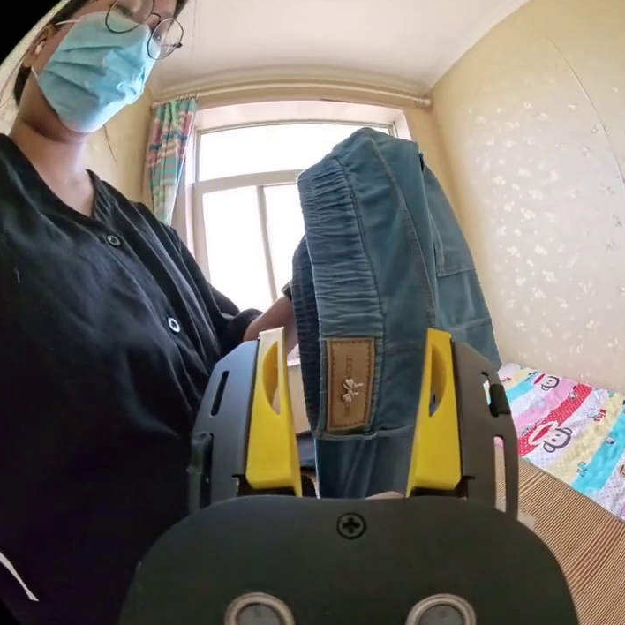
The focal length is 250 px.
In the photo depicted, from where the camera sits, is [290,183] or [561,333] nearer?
[561,333]

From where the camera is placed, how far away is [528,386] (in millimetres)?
1090

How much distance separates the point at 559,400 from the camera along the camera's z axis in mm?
830

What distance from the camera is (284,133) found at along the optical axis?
198.8 centimetres

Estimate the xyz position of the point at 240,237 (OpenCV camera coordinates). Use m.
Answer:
(-0.580, -0.589, 1.907)

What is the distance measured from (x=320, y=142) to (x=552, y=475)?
2.772 metres

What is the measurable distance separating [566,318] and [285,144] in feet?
8.427

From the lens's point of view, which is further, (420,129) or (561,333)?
(420,129)

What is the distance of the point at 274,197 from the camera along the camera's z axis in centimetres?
195.5

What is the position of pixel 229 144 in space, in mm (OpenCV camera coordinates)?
(-793, -1516, 1931)

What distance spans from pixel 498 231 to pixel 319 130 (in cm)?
183.4

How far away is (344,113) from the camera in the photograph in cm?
191.3

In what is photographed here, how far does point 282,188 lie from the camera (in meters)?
1.967

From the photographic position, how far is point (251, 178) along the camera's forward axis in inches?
75.69

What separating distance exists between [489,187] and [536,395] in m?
1.537

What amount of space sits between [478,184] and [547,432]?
72.02 inches

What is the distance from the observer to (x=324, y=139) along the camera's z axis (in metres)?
2.034

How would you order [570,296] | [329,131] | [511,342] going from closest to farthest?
[570,296] → [511,342] → [329,131]

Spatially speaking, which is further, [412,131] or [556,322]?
[412,131]

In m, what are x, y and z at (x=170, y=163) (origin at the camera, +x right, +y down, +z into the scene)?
(-1.058, -1.075, 1.489)

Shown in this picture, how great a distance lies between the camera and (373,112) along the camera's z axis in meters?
1.890

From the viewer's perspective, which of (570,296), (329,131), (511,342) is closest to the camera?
(570,296)

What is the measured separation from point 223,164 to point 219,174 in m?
0.102
